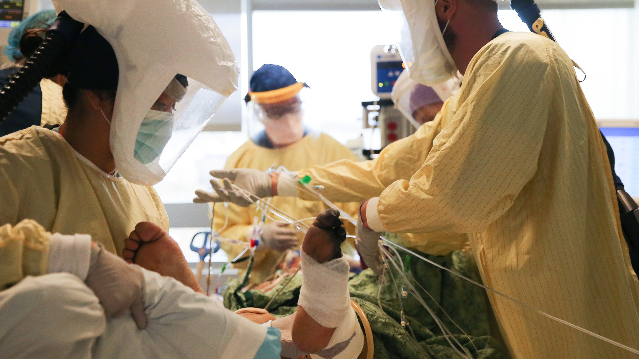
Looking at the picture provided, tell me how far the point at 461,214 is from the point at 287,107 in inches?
67.9

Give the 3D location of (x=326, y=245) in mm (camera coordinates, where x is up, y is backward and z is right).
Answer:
(-135, -972, 14)

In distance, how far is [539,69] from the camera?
1.16 meters

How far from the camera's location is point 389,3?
170cm

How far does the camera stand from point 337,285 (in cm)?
98

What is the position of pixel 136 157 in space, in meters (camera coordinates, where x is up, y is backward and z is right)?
(0.05, -1.16, -0.44)

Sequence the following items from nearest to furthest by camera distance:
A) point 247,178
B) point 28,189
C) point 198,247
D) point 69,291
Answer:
point 69,291 < point 28,189 < point 247,178 < point 198,247

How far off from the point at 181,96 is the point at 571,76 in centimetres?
99

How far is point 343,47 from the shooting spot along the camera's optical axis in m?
3.77

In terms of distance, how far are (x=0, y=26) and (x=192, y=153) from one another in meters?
1.69

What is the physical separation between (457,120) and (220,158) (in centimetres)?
271

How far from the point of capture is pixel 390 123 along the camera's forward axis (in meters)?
2.53

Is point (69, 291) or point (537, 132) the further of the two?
point (537, 132)

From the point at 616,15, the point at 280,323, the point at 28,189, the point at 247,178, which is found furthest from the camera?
the point at 616,15

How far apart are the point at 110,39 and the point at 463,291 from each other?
4.07 feet

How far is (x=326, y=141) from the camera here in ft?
9.54

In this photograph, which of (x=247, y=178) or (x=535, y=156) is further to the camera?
(x=247, y=178)

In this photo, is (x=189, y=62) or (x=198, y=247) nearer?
(x=189, y=62)

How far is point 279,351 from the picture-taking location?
91 cm

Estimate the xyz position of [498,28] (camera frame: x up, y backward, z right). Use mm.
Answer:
(461, -1456, 545)

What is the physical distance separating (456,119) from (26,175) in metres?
0.97

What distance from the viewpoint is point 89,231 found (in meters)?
1.05

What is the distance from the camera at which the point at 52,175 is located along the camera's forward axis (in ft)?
3.41
